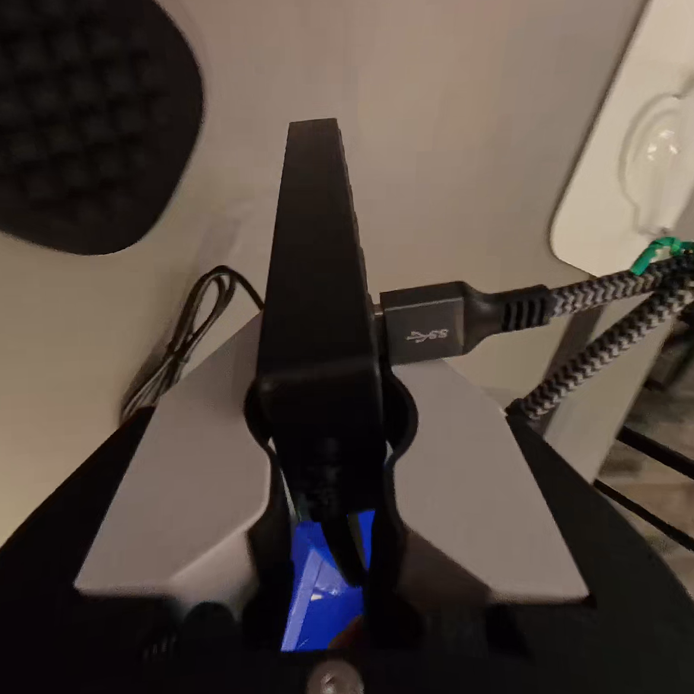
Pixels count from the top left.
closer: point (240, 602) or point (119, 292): Point (240, 602).
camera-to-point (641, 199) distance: 45 centimetres.
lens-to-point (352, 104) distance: 30 centimetres.
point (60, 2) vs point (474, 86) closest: Point (60, 2).
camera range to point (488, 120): 35 centimetres.
